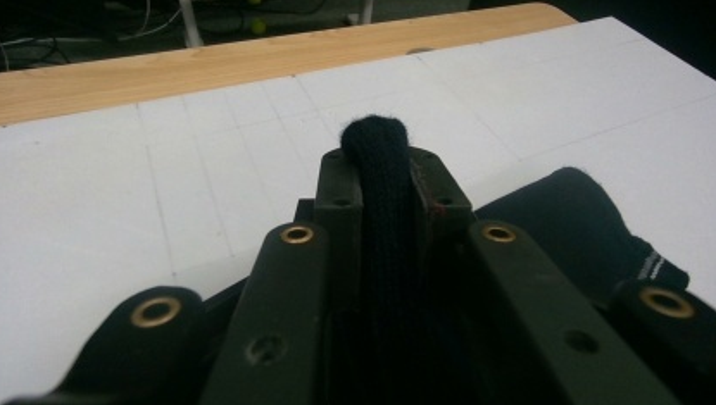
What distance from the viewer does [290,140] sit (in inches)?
10.50

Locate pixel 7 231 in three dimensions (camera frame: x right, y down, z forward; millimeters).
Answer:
(-188, 16, 199)

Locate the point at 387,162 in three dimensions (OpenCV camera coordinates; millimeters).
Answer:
(8, -10, 98)

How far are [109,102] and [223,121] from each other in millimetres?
100

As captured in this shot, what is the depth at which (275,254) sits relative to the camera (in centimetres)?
7.1

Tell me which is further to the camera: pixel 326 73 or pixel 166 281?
pixel 326 73

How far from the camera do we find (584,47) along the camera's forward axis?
40.4cm

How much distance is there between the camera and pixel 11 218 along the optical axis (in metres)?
0.205

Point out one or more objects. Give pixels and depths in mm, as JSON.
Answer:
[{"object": "knit", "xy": [383, 147], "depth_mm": 100}]

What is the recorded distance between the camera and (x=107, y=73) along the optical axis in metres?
0.316

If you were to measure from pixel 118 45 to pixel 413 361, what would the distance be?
1.756 metres

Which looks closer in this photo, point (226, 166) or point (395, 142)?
point (395, 142)

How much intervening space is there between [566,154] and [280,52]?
271 mm

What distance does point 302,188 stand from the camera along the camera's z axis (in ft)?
0.787

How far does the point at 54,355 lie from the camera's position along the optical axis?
0.537 ft

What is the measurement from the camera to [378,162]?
9.8 cm

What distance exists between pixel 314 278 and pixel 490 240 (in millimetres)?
36
